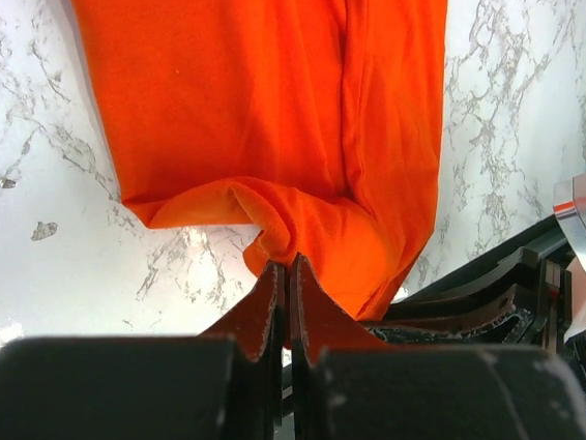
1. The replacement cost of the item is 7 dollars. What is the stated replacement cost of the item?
The stated replacement cost is 7 dollars.
2. Which of these is closer to the viewer: the surface at (x=348, y=19) or the surface at (x=41, y=61)? Answer in a sentence.
The nearer one is the surface at (x=41, y=61).
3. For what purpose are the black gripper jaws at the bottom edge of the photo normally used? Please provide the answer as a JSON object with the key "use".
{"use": "grasping and holding objects"}
4. How far off is the surface at (x=282, y=121) from whoever took this picture? I need it in centimetres. Tell me briefly.
Looks like 21 centimetres.
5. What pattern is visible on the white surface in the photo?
Grey marble-like veining
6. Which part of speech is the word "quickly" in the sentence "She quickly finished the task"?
The word "quickly" is an adverb in that sentence.
7. What depth does the camera see the cloth at (x=266, y=99) at? I need it in centimetres. Answer in a sentence.
I'd estimate 20 centimetres.
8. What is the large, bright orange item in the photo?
A piece of cloth
